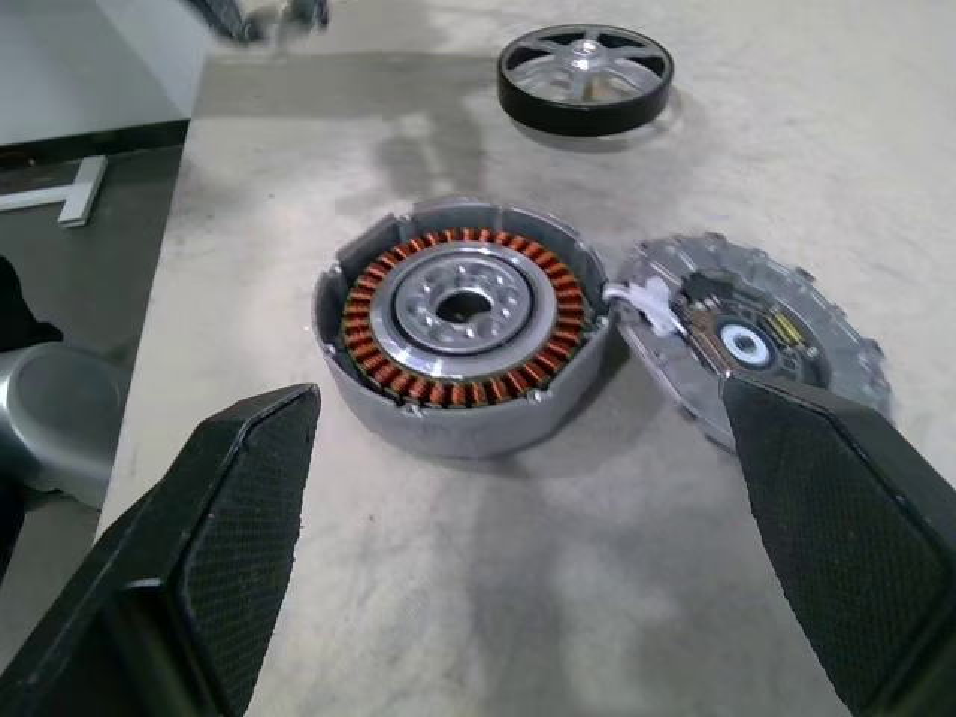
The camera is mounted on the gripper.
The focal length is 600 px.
(1) How much jaw opening does the round grey copper-ringed motor housing at (459,314) require? Report lengths in m.
Solution: Approx. 0.091 m.
(2) depth of the round grey copper-ringed motor housing at (459,314)
Report lengths in m.
Solution: Approx. 0.199 m.
